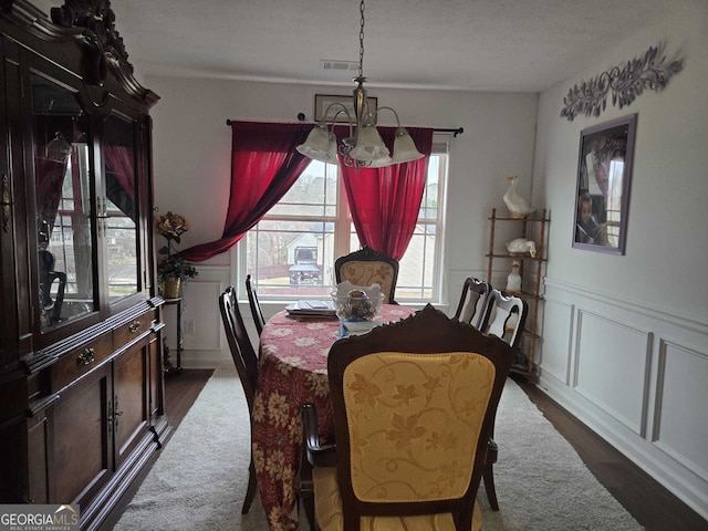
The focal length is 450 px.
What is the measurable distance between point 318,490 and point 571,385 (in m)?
2.45

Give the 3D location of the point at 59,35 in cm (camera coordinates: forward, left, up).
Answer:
(158, 103, 81)

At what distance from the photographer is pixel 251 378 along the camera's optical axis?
1956mm

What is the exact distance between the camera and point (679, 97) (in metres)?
2.33

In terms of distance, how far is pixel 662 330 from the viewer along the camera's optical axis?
2.42 m

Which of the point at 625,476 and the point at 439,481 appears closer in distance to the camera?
the point at 439,481

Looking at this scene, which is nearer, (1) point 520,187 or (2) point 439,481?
(2) point 439,481

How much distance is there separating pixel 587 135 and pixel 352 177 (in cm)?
178

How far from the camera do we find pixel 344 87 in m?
3.78

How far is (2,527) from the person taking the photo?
4.76ft

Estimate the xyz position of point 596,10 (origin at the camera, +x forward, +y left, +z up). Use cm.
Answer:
(238, -129, 135)

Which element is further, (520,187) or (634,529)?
(520,187)

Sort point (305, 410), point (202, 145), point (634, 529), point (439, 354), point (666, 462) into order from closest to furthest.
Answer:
point (439, 354)
point (305, 410)
point (634, 529)
point (666, 462)
point (202, 145)

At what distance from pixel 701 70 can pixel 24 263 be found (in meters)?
3.00

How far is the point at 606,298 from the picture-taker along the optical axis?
2893mm

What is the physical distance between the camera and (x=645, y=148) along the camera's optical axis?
2.58m

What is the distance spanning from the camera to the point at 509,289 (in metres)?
3.82

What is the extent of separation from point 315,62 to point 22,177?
2.31 m

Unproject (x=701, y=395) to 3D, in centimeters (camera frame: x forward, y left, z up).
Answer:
(216, -167, -63)

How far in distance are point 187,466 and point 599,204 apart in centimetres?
298

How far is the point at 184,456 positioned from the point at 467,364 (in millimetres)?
1976

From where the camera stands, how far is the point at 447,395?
1.20 meters

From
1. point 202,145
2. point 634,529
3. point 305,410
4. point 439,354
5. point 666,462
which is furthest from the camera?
point 202,145
